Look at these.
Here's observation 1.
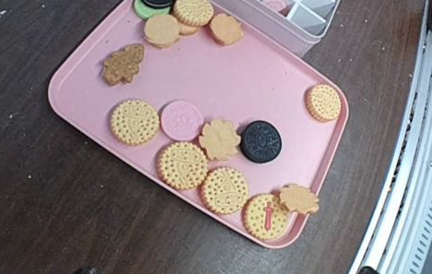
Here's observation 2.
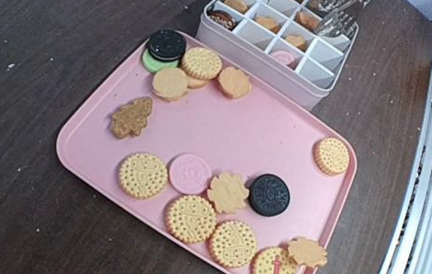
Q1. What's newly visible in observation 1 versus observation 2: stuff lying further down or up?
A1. Down.

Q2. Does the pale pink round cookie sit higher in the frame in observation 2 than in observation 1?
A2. No.

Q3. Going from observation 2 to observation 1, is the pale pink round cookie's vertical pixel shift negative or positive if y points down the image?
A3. Negative.

